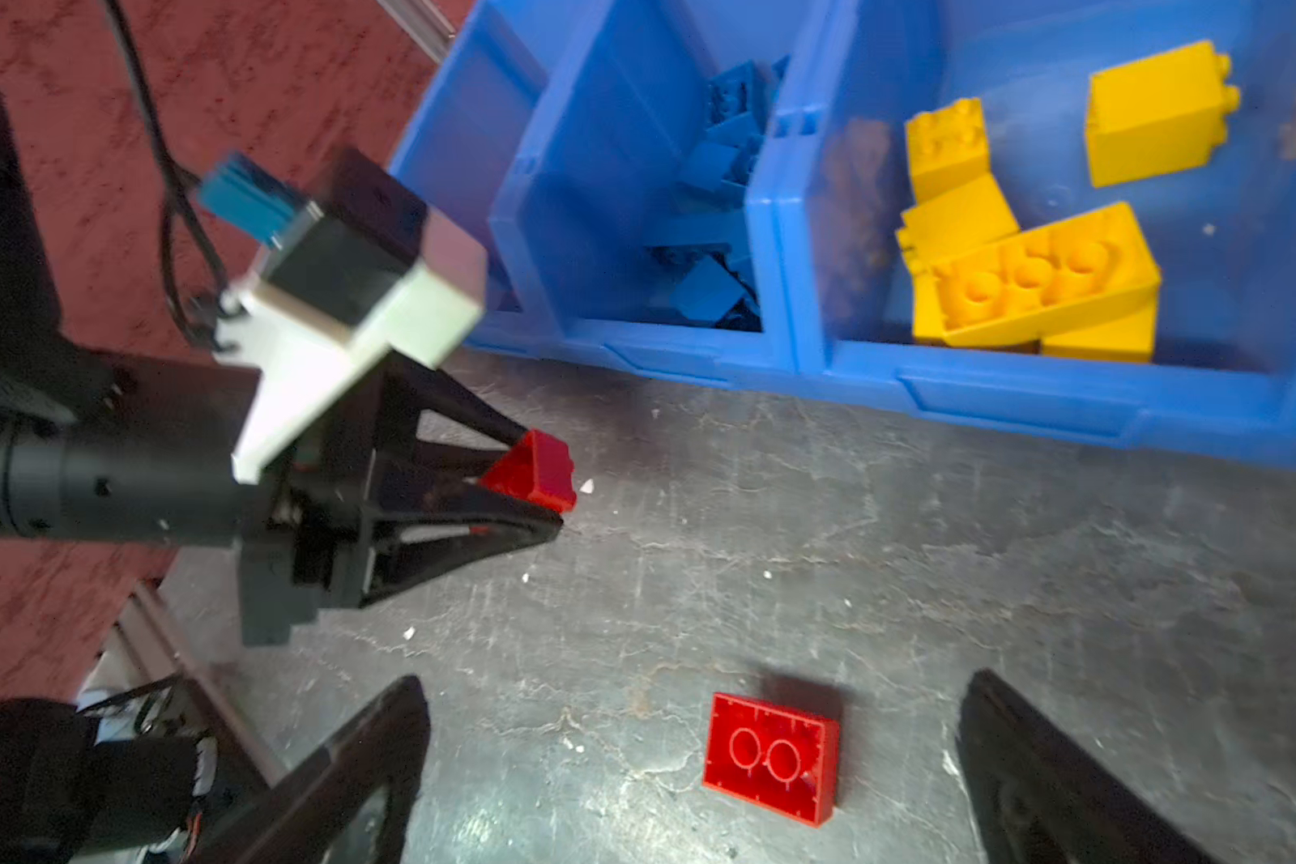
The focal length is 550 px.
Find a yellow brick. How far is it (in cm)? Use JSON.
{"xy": [1054, 280], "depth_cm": 19.0}
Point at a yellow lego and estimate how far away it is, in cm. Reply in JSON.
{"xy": [1161, 101], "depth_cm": 21.2}
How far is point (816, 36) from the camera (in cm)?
20.8
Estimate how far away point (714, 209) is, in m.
0.358
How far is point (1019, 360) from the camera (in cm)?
18.5
